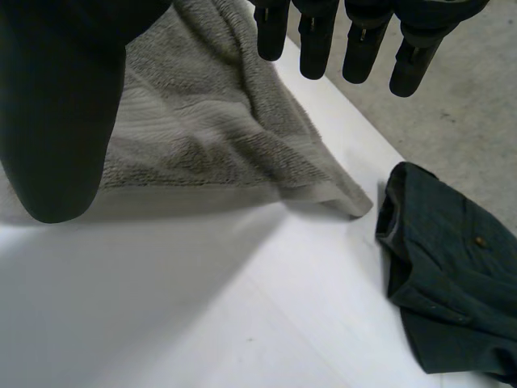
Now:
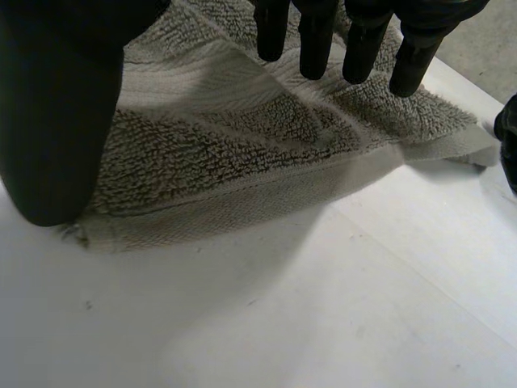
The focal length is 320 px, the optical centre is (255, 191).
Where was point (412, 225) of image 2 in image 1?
[267, 245]
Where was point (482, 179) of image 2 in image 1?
[352, 224]
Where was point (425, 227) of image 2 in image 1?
[278, 249]
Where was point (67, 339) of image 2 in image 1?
out of view
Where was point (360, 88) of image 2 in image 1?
[255, 140]
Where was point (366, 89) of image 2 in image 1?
[259, 141]
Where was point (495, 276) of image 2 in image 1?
[323, 293]
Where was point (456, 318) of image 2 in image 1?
[274, 312]
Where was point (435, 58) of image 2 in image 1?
[367, 121]
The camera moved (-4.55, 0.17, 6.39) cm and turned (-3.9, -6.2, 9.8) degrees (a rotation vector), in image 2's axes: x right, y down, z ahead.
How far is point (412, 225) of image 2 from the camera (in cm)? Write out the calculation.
Same point in image 1: (267, 245)
Lens distortion: small
Corrected for the turn = (267, 245) rotated by (3.9, 6.2, -9.8) degrees = (309, 218)
Parallax in x = 309 - 412 = -103 px
Pixels from centre = 309 - 255 = 54 px
Depth = (focal length × move right - pixels from centre × move ahead) / parallax = (320 × (-4.55) - 54 × 6.39) / (-103) = (-1456 - 345.06) / (-103) = -1801.06 / (-103) = 17.5 cm
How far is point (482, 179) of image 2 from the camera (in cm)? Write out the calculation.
Same point in image 1: (352, 224)
Lens distortion: small
Corrected for the turn = (352, 224) rotated by (3.9, 6.2, -9.8) degrees = (393, 182)
Parallax in x = 393 - 482 = -89 px
Pixels from centre = 393 - 255 = 138 px
Depth = (focal length × move right - pixels from centre × move ahead) / parallax = (320 × (-4.55) - 138 × 6.39) / (-89) = (-1456 - 881.82) / (-89) = -2337.82 / (-89) = 26.3 cm
